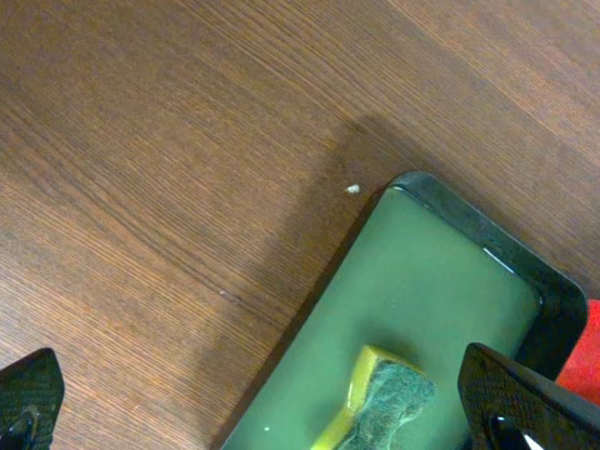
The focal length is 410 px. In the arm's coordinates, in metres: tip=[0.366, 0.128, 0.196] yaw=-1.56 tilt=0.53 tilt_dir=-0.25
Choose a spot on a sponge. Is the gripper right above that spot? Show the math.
Sponge: pixel (391, 389)
Spot straight below the gripper: (219, 285)
Error right in the image ≈ 0.122 m
Error up in the image ≈ -0.072 m
Image right, in the arm's axes = (cos(yaw), sin(yaw)) = (cos(-1.56), sin(-1.56)) = (0.011, -1.000)
Image up, in the arm's axes = (-sin(yaw), cos(yaw)) = (1.000, 0.011)
Move = error right × image right + error up × image up = 0.122 × (0.011, -1.000) + (-0.072) × (1.000, 0.011) = (-0.071, -0.123) m
Target = tip + move = (0.366, 0.128) + (-0.071, -0.123) = (0.295, 0.005) m
Length of the move = √((-0.071)² + (-0.123)²) = 0.142 m
Lined up (within 0.02 m)? 0.142 ≥ 0.02, so no
